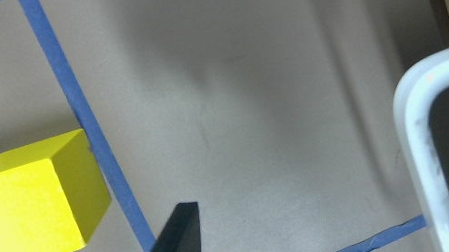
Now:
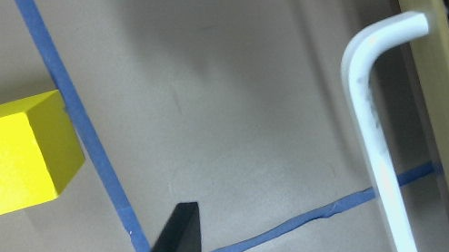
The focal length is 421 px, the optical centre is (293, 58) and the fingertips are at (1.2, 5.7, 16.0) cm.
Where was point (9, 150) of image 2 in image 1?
[34, 198]
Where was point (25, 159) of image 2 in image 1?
[51, 208]
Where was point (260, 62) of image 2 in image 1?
[289, 92]
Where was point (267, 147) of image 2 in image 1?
[299, 181]
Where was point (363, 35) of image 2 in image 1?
[418, 72]
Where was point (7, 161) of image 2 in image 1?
[33, 210]
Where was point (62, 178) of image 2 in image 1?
[89, 223]
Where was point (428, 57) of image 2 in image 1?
out of view
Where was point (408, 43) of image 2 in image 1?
out of view
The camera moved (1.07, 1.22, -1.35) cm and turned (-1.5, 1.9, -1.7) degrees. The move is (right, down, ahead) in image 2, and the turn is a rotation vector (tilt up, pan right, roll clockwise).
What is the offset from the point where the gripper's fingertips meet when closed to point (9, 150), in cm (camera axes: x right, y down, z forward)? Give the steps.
Same point in image 1: (34, 198)
Lens distortion: small
Corrected for the turn = (34, 198) rotated by (1.5, -1.9, 1.7) degrees = (13, 181)
Parallax in y = 181 − 150 = 31 px
Pixels from centre = 181 − 58 = 123 px
Depth = (focal length × move down − pixels from centre × move ahead) ÷ parallax = (421 × 1.22 − 123 × (-1.35)) ÷ 31 = (513.62 − (-166.05)) ÷ 31 = 679.67 ÷ 31 = 21.9 cm
Right of the camera = (x − centre x) × depth ÷ focal length = (9 − 293) × 21.9 ÷ 421 = -14.8 cm
Down from the camera = (y − centre y) × depth ÷ focal length = (150 − 58) × 21.9 ÷ 421 = 4.8 cm
From the fingertips = (right, down, depth) − fingertips = (-14.8, 4.8, 21.9) − (1.2, 5.7, 16.0) = (-16.0, -0.9, 5.9) cm
If I closed now, would that point be between the fingertips? no
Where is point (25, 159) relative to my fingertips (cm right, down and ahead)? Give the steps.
Same point in image 1: (51, 208)
Lens distortion: small
Corrected for the turn = (51, 208) rotated by (1.5, -1.9, 1.7) degrees = (30, 191)
Parallax in y = 191 − 159 = 32 px
Pixels from centre = 191 − 58 = 133 px
Depth = (focal length × move down − pixels from centre × move ahead) ÷ parallax = (421 × 1.22 − 133 × (-1.35)) ÷ 32 = (513.62 − (-179.55)) ÷ 32 = 693.17 ÷ 32 = 21.7 cm
Right of the camera = (x − centre x) × depth ÷ focal length = (25 − 293) × 21.7 ÷ 421 = -13.8 cm
Down from the camera = (y − centre y) × depth ÷ focal length = (159 − 58) × 21.7 ÷ 421 = 5.2 cm
From the fingertips = (right, down, depth) − fingertips = (-13.8, 5.2, 21.7) − (1.2, 5.7, 16.0) = (-15.0, -0.5, 5.7) cm
If I closed now, would that point be between the fingertips? no
